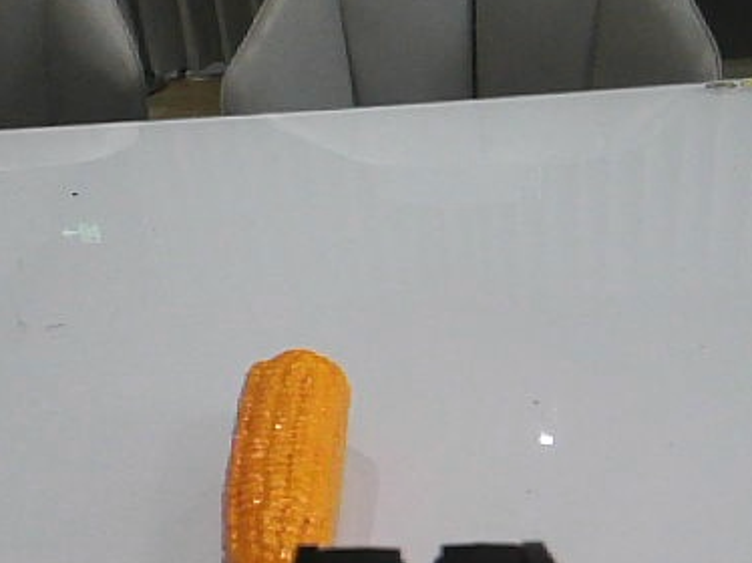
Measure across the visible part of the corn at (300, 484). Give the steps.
Real size: about 4.2 cm
Edges: (228, 475), (340, 490)
Apparent size = sqrt((340 - 228)^2 + (490 - 475)^2) = 113 px
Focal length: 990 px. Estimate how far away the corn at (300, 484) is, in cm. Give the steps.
Distance = focal length * real size / apparent size = 990 * 4.2 / 113 = 36.8 cm
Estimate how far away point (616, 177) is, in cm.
69.0
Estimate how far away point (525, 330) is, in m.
0.513
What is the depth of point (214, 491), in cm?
41.6
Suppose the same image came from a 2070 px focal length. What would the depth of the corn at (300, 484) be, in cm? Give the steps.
Distance = focal length * real size / apparent size = 2070 * 4.2 / 113 = 76.9 cm
